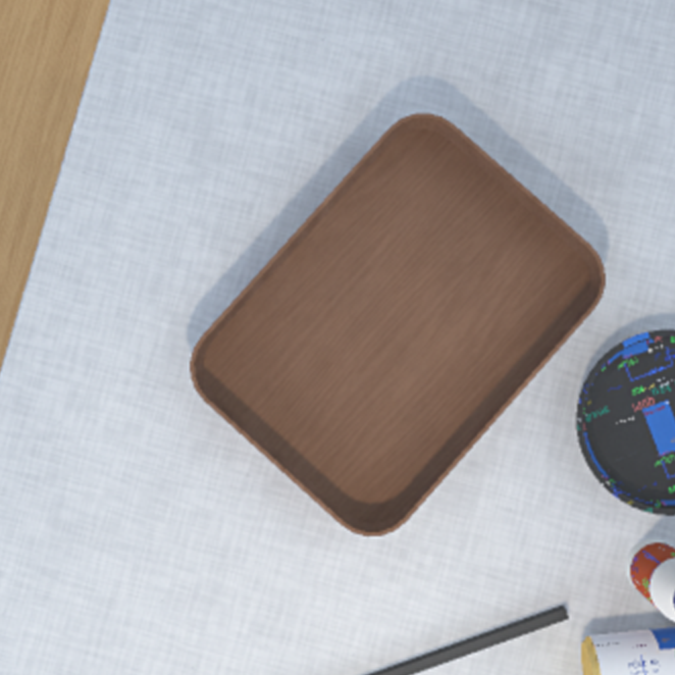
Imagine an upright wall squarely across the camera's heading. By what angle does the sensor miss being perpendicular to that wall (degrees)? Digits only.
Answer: 3
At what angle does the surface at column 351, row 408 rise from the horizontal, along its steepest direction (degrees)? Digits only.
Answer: 0
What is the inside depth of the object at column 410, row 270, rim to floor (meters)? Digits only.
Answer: 0.039
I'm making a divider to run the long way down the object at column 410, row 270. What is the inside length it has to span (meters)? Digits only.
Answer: 0.272
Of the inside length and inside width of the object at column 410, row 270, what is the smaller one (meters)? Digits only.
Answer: 0.198
